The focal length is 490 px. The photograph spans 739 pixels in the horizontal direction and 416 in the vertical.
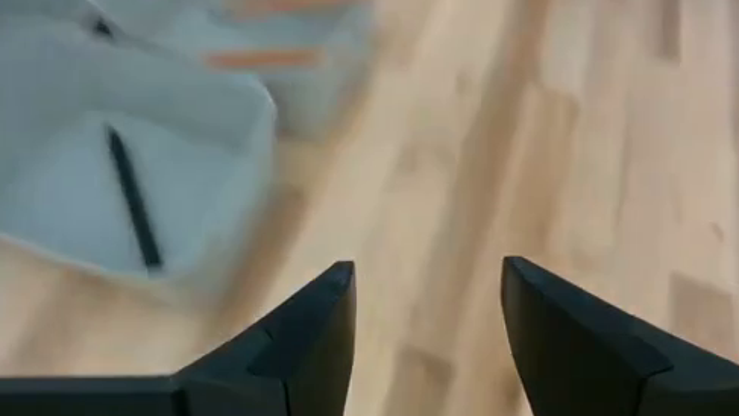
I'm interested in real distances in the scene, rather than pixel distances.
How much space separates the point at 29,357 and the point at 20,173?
0.453ft

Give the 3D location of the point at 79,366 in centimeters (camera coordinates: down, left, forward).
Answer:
(9.6, 17.6, 30.3)

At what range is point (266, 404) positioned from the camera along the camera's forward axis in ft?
0.171

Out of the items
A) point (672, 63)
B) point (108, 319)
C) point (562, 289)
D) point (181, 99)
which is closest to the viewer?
point (562, 289)

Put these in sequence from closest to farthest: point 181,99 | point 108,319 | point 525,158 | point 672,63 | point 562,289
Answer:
point 562,289
point 108,319
point 181,99
point 525,158
point 672,63

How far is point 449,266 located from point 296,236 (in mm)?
111

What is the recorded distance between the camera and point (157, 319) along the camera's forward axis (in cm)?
31.9

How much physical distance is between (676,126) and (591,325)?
1.414 ft

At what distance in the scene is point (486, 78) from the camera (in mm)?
438

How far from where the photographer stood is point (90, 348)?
308 mm

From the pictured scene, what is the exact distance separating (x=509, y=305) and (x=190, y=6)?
45.6 centimetres

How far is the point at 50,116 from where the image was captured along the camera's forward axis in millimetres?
373

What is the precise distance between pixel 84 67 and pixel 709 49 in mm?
558

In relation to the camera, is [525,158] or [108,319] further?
[525,158]

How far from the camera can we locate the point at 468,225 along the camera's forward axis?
0.364 metres

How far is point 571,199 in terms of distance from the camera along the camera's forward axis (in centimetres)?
37.9

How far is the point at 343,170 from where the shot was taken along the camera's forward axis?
15.04 inches

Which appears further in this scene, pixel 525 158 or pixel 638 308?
pixel 525 158

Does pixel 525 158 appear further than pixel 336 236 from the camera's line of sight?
Yes

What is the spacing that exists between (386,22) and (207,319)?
1.030 feet

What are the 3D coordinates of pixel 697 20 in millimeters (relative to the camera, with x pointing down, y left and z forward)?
(-195, -341, 493)

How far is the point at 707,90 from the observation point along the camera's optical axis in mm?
445

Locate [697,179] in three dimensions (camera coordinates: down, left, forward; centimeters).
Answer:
(-2.3, -27.0, 39.5)
